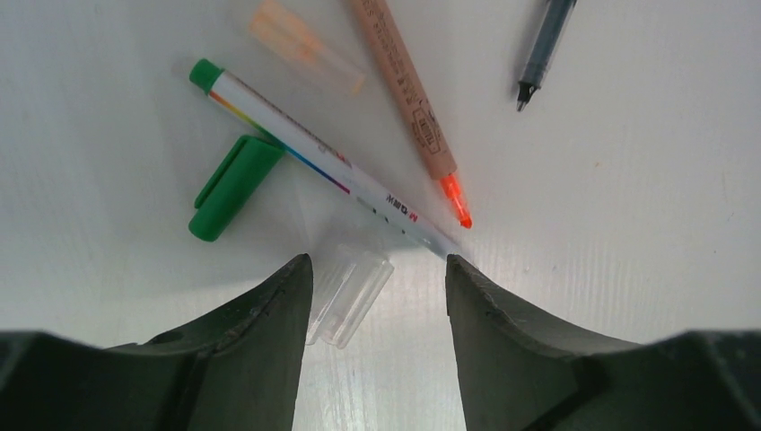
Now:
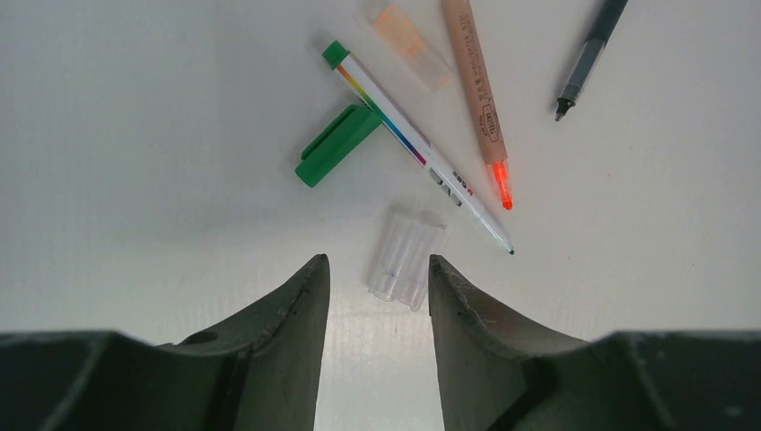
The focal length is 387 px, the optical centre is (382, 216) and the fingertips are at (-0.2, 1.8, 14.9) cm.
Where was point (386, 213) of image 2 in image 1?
[315, 251]
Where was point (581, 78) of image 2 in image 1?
[545, 53]
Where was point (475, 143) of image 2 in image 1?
[414, 153]
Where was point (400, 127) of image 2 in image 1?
[309, 155]
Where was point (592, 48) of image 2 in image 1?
[557, 11]
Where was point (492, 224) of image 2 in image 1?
[449, 246]
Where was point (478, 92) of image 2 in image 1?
[404, 94]
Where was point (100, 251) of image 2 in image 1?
out of view
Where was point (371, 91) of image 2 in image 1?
[261, 115]
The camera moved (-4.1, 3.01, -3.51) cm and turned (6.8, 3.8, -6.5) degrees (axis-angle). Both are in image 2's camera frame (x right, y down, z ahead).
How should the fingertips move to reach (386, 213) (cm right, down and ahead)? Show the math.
Same point in image 1: (315, 251)
Lens distortion: small
Corrected for the turn = (315, 251) rotated by (-6.8, -3.8, 6.5) degrees = (281, 289)
Shift in x = 281 − 386 = -105 px
Pixels from centre = 281 − 382 = -101 px
Depth = (focal length × move right − pixels from centre × move ahead) ÷ shift = (387 × (-4.1) − (-101) × (-3.51)) ÷ (-105) = (-1586.7 − 354.51) ÷ (-105) = -1941.21 ÷ (-105) = 18.5 cm
Right of the camera = (x − centre x) × depth ÷ focal length = (386 − 382) × 18.5 ÷ 387 = 0.2 cm
Down from the camera = (y − centre y) × depth ÷ focal length = (213 − 216) × 18.5 ÷ 387 = -0.1 cm
Offset = (right, down, depth) − fingertips = (0.2, -0.1, 18.5) − (-0.2, 1.8, 14.9) = (0.4, -1.9, 3.6) cm
Would closing now pinch that exact spot? no
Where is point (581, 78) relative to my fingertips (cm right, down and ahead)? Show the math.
Same point in image 1: (545, 53)
Lens distortion: small
Corrected for the turn = (545, 53) rotated by (-6.8, -3.8, 6.5) degrees = (524, 125)
Shift in x = 524 − 581 = -57 px
Pixels from centre = 524 − 382 = 142 px
Depth = (focal length × move right − pixels from centre × move ahead) ÷ shift = (387 × (-4.1) − 142 × (-3.51)) ÷ (-57) = (-1586.7 − (-498.42)) ÷ (-57) = -1088.28 ÷ (-57) = 19.1 cm
Right of the camera ≈ 10.0 cm
Down from the camera ≈ -6.9 cm
Offset = (right, down, depth) − fingertips = (10.0, -6.9, 19.1) − (-0.2, 1.8, 14.9) = (10.2, -8.7, 4.2) cm
Would closing now pinch that exact spot? no
